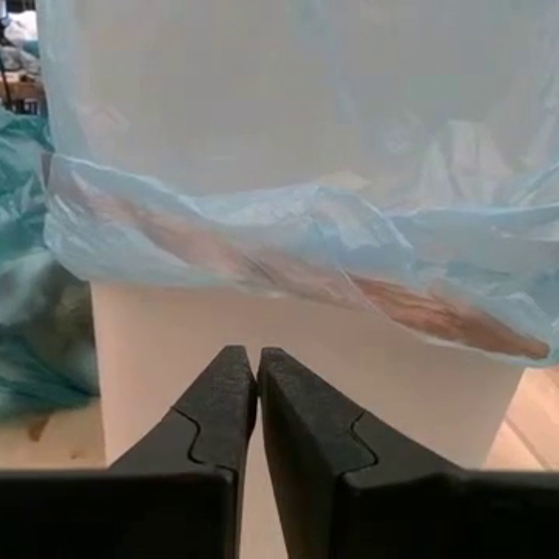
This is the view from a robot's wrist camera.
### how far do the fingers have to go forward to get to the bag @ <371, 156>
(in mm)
67

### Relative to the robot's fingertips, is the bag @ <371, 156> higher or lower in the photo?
higher

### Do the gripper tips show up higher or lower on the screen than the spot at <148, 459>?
higher

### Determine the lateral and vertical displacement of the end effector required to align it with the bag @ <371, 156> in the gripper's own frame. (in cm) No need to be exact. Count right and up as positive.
(4, 4)

